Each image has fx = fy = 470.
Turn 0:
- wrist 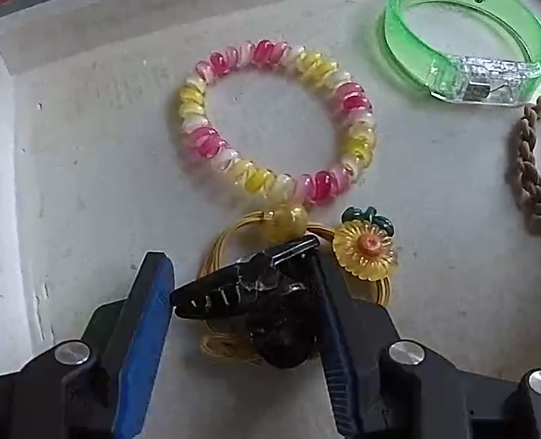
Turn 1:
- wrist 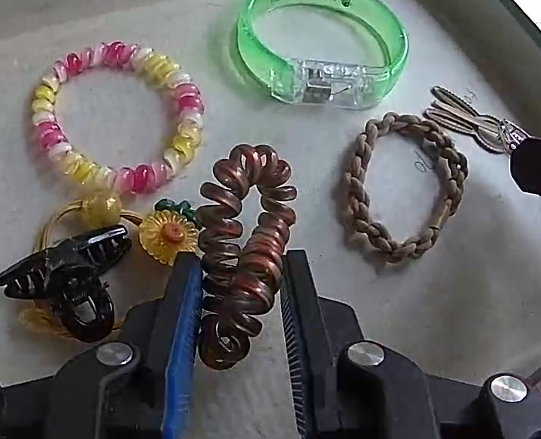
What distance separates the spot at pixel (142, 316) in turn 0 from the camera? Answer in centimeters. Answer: 9.1 cm
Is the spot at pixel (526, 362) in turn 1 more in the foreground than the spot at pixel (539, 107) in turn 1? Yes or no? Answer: yes
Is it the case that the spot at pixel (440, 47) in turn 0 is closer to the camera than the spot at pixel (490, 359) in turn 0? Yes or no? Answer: no
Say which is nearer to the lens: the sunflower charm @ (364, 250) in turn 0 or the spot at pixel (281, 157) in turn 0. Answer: the sunflower charm @ (364, 250) in turn 0
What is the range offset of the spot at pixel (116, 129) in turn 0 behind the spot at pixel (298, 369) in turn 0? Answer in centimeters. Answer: 3.3 cm
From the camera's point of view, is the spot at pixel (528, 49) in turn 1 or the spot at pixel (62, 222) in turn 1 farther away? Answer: the spot at pixel (528, 49) in turn 1
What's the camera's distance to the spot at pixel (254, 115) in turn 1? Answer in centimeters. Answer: 17.2 cm
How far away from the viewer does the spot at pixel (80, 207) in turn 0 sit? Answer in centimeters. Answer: 14.3 cm
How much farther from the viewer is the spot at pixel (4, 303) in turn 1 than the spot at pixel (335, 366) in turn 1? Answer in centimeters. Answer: 4.8 cm
